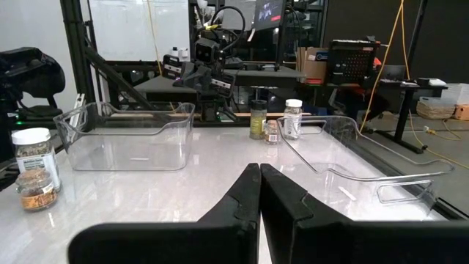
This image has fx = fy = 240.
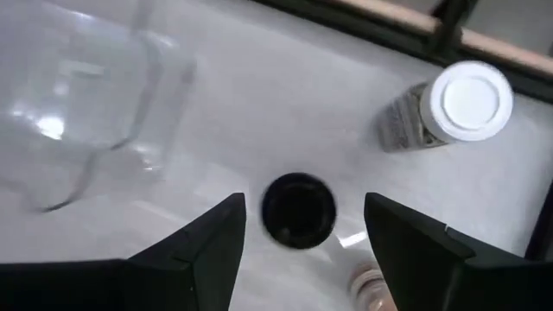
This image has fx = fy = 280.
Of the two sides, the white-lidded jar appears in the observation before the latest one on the left.
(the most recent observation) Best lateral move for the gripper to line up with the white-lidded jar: right.
